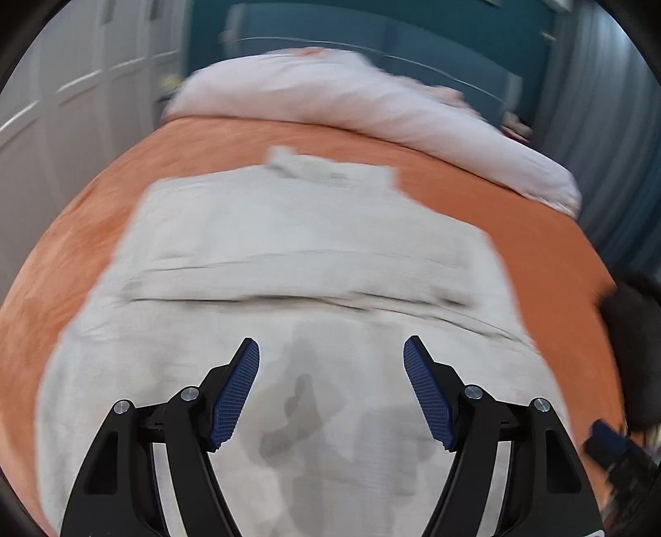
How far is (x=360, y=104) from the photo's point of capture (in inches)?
23.40

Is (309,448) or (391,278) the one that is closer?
(309,448)

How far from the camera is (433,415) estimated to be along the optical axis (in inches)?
2.97

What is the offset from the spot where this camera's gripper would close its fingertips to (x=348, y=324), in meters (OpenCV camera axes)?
(0.015, 0.011, 0.113)

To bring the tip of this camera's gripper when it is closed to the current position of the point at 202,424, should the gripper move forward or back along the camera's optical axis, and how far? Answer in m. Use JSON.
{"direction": "back", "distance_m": 0.069}

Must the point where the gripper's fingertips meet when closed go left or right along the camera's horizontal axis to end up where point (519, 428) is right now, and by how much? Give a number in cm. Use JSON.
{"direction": "right", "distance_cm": 6.3}

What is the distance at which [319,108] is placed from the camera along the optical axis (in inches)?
24.11

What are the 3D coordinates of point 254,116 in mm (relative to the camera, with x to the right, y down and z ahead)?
(-235, -487, 637)

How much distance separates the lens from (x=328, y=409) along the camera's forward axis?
17.1 centimetres

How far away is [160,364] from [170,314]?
0.052 metres

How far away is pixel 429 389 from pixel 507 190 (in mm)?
929

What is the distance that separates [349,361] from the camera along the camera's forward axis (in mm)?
215

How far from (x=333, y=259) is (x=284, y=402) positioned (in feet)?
0.574

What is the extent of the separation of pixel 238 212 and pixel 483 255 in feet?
1.200

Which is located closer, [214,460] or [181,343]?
[214,460]

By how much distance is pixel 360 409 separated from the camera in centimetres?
17.7

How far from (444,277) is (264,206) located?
0.844ft

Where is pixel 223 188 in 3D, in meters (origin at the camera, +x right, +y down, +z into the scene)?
(-0.158, -0.129, 0.331)

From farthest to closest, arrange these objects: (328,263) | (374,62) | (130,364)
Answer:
(374,62) → (328,263) → (130,364)

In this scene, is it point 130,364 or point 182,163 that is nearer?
point 130,364

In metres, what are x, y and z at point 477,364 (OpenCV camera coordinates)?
(0.153, 0.093, 0.227)

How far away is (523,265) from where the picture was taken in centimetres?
42.4

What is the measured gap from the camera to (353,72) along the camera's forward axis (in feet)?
1.900

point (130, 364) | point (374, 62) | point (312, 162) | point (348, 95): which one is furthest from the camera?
point (374, 62)

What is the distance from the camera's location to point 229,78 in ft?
1.813

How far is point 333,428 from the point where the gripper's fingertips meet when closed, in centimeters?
7.9

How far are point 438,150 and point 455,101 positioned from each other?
2.379ft
